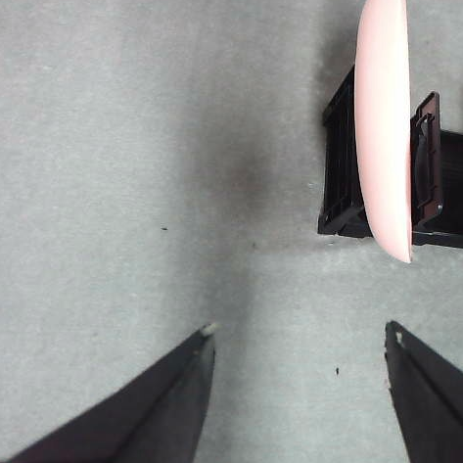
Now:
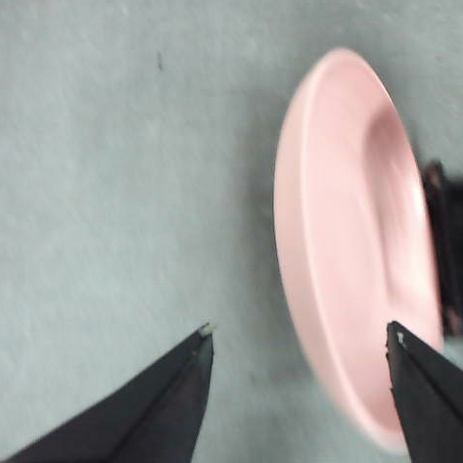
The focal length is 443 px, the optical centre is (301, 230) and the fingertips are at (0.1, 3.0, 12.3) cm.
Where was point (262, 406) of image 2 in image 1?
[258, 269]
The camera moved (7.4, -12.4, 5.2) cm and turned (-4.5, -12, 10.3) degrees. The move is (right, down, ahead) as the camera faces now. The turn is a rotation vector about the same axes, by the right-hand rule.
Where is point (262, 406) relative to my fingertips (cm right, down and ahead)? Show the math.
In image 1: (258, 269)
Lens distortion: small
Corrected for the turn = (258, 269) rotated by (4.5, 12, -10.3) degrees = (355, 233)
Parallax in y = 233 - 406 = -173 px
Pixels from centre = 233 - 230 = 3 px
Depth = (focal length · move down - pixels from centre · move ahead) / parallax = (443 · (-12.4) - 3 · 5.2) / (-173) = (-5493.2 - 15.6) / (-173) = -5508.8 / (-173) = 31.8 cm
Right of the camera = (x - centre x) · depth / focal length = (262 - 301) · 31.8 / 443 = -2.8 cm
Down from the camera = (y - centre y) · depth / focal length = (406 - 230) · 31.8 / 443 = 12.6 cm
Offset = (right, down, depth) - fingertips = (-2.8, 12.6, 31.8) - (0.1, 3.0, 12.3) = (-2.9, 9.6, 19.5) cm
Would the fingertips close on that exact spot? no
